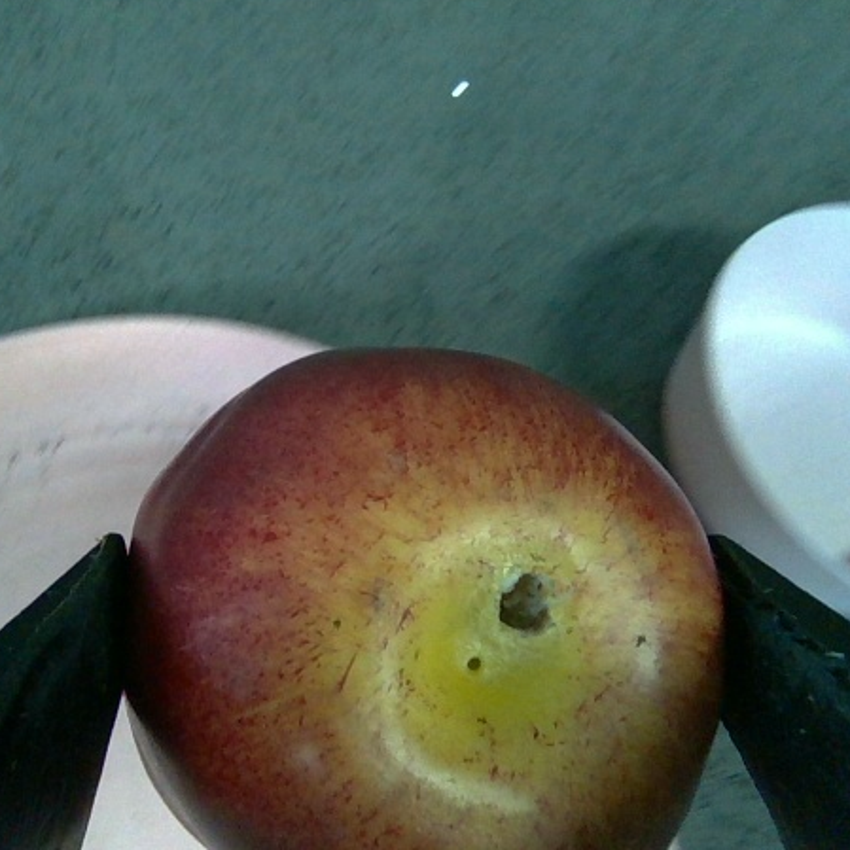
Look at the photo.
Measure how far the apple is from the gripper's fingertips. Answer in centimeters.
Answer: Looks like 2.6 centimetres.
